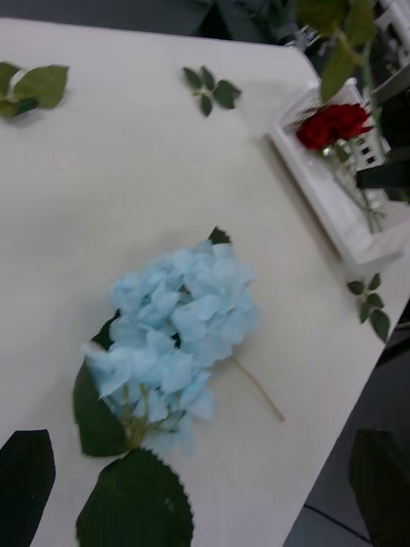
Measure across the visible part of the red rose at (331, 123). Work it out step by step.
Real size ≈ 7.2 cm
Opposite edges: (326, 107), (337, 139)
Apparent size = √((337 − 326)² + (139 − 107)²) = 34 px
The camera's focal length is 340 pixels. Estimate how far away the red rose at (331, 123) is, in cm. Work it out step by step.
Depth = focal length × real size ÷ apparent size = 340 × 7.2 ÷ 34 = 72.0 cm
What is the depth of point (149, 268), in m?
0.366
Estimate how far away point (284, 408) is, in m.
0.465
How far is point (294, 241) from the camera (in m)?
0.610
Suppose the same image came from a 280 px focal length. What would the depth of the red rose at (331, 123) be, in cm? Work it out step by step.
Depth = focal length × real size ÷ apparent size = 280 × 7.2 ÷ 34 = 59.3 cm
